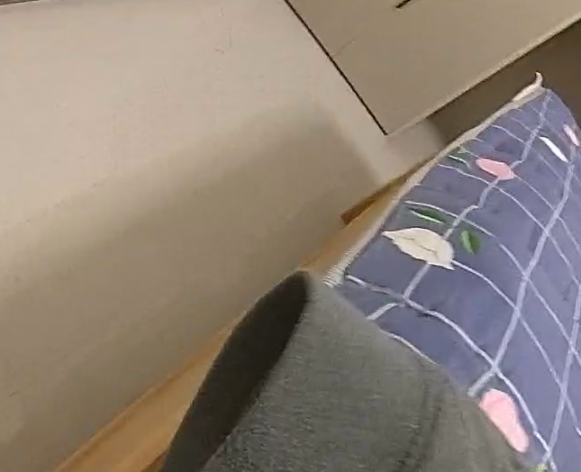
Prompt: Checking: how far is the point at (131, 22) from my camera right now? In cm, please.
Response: about 124.3 centimeters

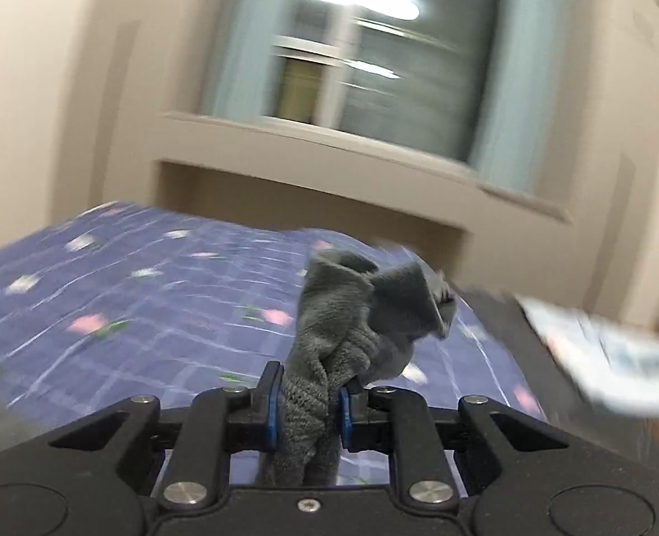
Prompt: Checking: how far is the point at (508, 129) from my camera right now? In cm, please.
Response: about 200.5 centimeters

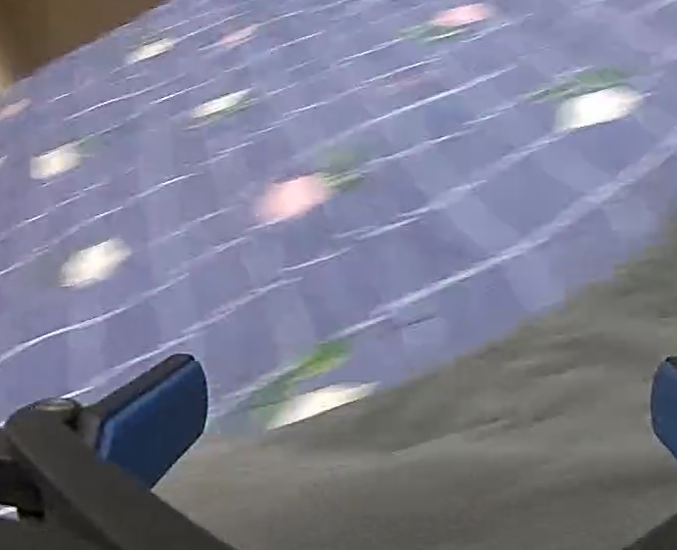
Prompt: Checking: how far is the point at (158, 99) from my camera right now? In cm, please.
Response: about 77.2 centimeters

